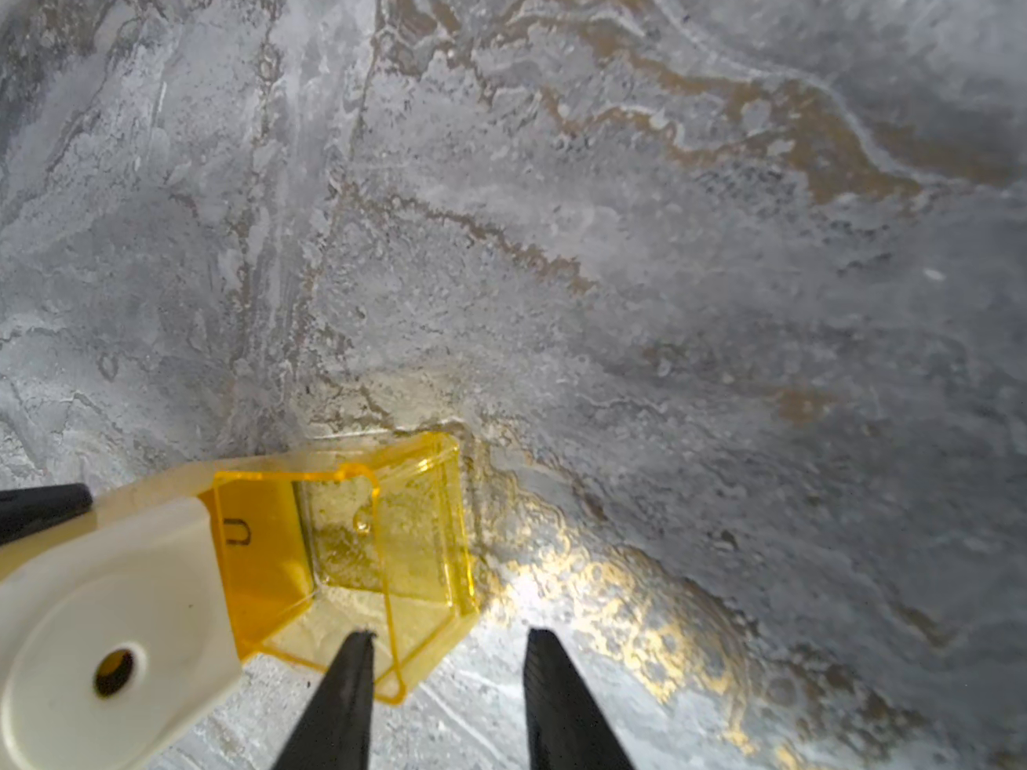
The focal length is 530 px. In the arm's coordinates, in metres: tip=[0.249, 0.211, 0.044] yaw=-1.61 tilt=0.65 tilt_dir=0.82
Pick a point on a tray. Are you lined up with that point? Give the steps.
Tray: pixel (391, 545)
Spot straight below the gripper: (534, 580)
Offset right in the picture ≈ -0.033 m
Offset up in the picture ≈ 0.007 m
Picture right, in the arm's axes = (cos(yaw), sin(yaw)) = (cos(-1.61), sin(-1.61)) = (-0.039, -0.999)
Picture up, in the arm's axes = (-sin(yaw), cos(yaw)) = (0.999, -0.039)
Move = offset right × picture right + offset up × picture up = -0.033 × (-0.039, -0.999) + 0.007 × (0.999, -0.039) = (0.008, 0.033) m
Target = tip + move = (0.249, 0.211) + (0.008, 0.033) = (0.257, 0.244) m
Length of the move = √(0.008² + 0.033²) = 0.034 m
Lined up (within 0.02 m)? 0.034 ≥ 0.02, so no
